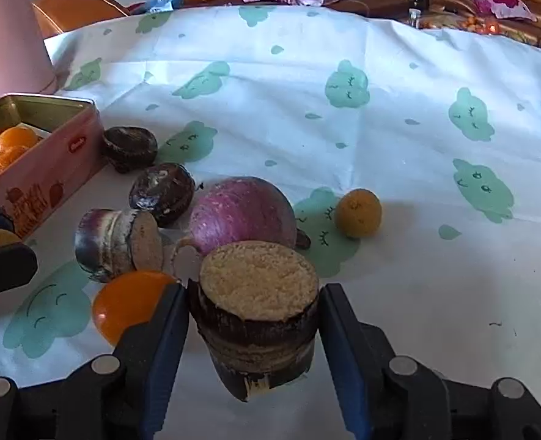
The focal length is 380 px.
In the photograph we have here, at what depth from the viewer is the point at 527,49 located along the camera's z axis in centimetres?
29.7

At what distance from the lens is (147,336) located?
9.0cm

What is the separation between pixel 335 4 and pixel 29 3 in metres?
2.51

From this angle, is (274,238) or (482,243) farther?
(482,243)

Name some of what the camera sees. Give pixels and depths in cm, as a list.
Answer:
- cane chunk [259,314]: 10.0 cm

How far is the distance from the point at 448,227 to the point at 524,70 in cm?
23.0

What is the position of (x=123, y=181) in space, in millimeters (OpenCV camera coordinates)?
(-104, -26, 250)

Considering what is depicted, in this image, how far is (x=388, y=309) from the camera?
16.7 centimetres

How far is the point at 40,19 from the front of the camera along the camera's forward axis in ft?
3.56

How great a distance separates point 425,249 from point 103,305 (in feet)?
0.53

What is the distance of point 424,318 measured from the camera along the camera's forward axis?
0.527ft

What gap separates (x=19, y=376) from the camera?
138mm

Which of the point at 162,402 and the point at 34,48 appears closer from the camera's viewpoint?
the point at 162,402

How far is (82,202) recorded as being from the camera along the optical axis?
23.4 cm

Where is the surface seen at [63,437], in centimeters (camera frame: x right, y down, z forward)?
(-3.7, 4.1, 5.4)

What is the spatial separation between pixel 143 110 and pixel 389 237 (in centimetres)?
25.1

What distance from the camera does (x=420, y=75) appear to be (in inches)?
12.59

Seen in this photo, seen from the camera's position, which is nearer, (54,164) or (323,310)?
(323,310)
